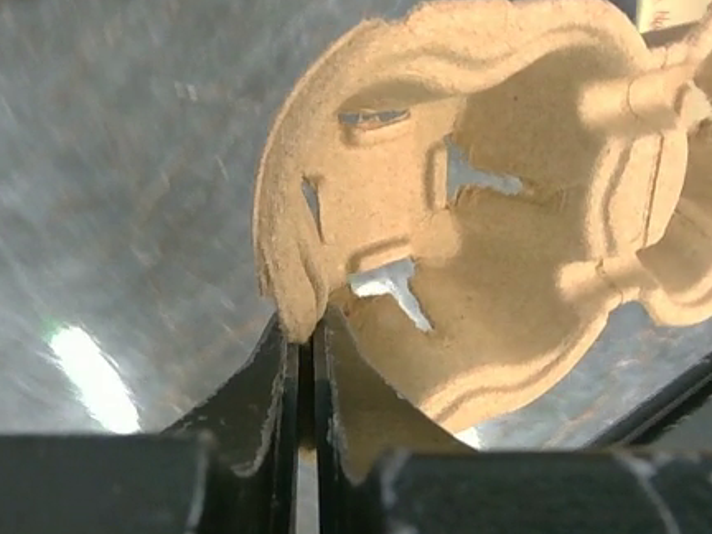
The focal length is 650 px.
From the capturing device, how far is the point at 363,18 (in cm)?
40.2

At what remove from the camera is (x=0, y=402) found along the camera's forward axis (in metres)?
0.34

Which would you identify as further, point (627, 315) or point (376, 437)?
point (627, 315)

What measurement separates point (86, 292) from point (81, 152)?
79 millimetres

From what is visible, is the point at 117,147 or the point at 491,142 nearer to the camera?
the point at 491,142

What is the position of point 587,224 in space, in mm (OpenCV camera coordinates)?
(57, -11, 164)

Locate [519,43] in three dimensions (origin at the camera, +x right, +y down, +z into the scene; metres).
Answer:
(0.032, -0.043, 0.125)

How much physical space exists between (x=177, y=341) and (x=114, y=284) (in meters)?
0.05

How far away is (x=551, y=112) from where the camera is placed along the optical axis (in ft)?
0.52

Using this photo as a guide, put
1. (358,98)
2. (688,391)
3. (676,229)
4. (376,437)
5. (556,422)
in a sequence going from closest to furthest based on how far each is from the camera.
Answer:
1. (376,437)
2. (358,98)
3. (676,229)
4. (556,422)
5. (688,391)

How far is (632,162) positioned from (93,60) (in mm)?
305

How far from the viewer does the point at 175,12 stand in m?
0.37

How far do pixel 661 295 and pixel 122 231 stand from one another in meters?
0.28

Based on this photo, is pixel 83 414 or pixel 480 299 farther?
pixel 83 414

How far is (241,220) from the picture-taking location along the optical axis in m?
0.38

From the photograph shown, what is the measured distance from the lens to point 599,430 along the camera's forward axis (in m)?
0.44

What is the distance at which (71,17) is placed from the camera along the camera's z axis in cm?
35.0

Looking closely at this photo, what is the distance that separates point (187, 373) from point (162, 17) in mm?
207

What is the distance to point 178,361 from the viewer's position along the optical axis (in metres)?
0.36

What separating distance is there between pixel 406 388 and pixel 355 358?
51mm

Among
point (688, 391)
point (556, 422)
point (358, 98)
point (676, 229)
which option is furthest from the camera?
point (688, 391)

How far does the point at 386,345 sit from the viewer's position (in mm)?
168

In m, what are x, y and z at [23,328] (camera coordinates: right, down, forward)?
(-0.180, 0.034, 0.340)
